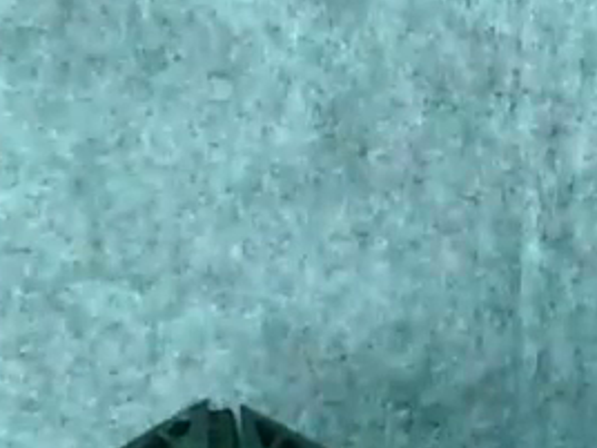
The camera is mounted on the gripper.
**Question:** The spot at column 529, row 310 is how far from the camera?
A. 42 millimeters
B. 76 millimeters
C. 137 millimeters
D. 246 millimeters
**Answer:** C.

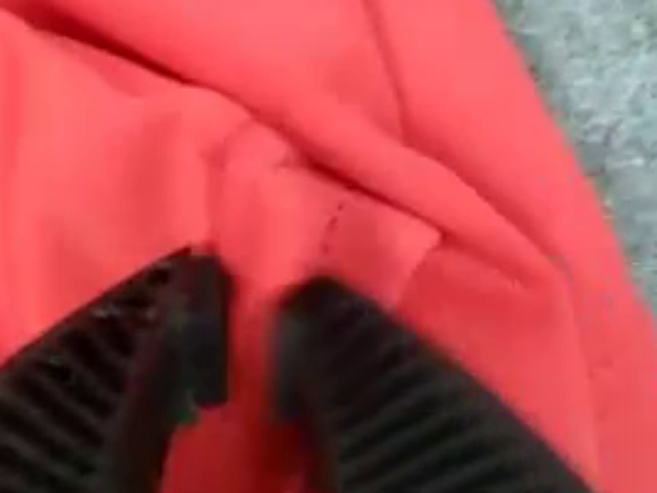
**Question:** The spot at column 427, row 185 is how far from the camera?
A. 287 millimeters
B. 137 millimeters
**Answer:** B.

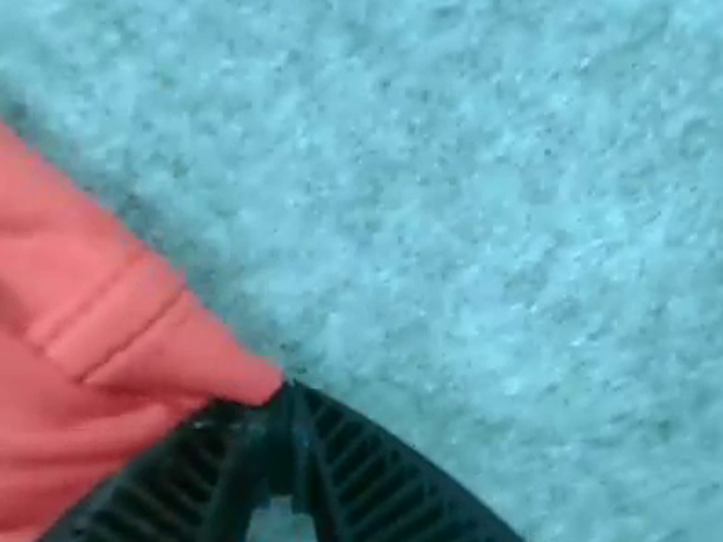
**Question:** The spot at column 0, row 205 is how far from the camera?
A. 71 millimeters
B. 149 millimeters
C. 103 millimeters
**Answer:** C.

